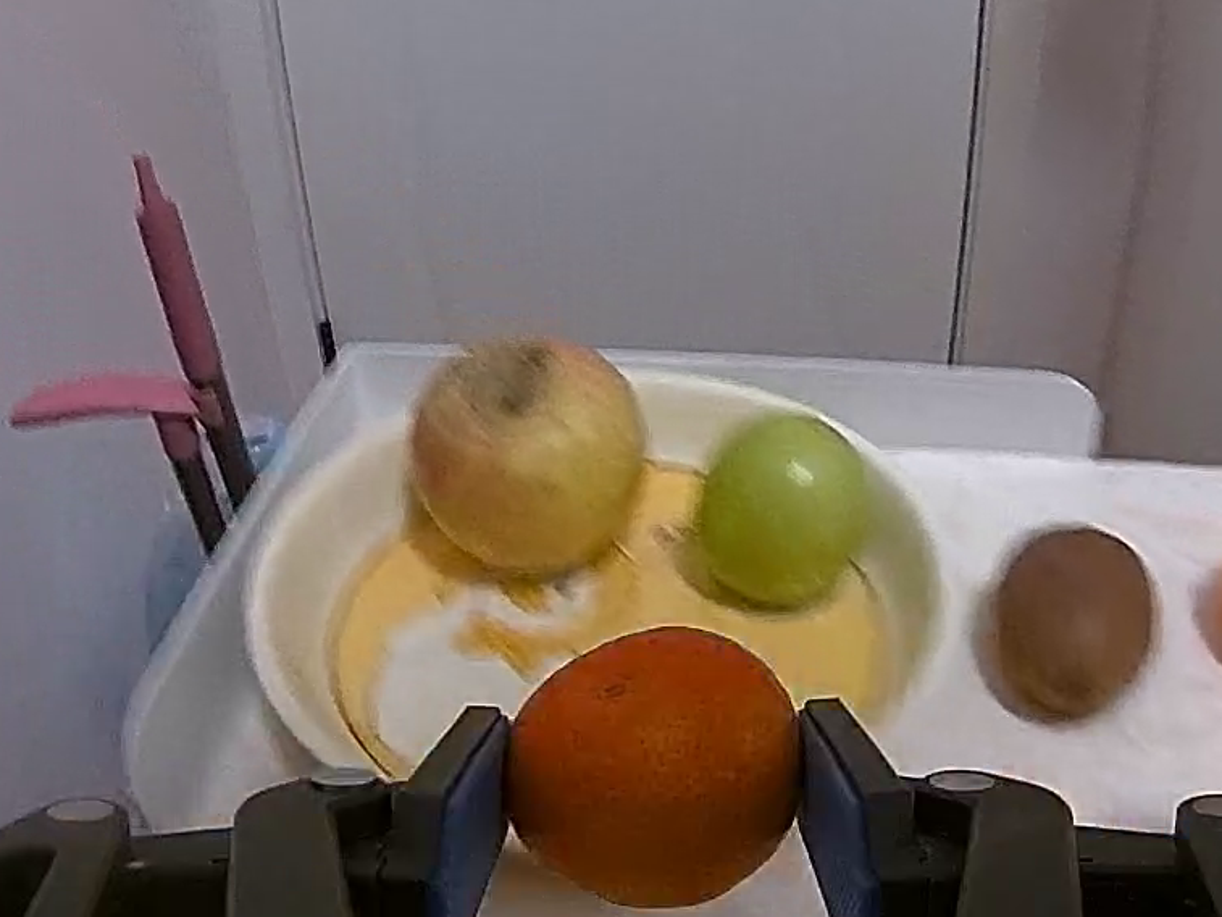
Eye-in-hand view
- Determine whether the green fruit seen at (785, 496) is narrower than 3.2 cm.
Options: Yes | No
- No
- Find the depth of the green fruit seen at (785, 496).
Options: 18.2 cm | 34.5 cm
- 34.5 cm
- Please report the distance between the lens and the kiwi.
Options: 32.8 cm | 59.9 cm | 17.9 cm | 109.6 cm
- 32.8 cm
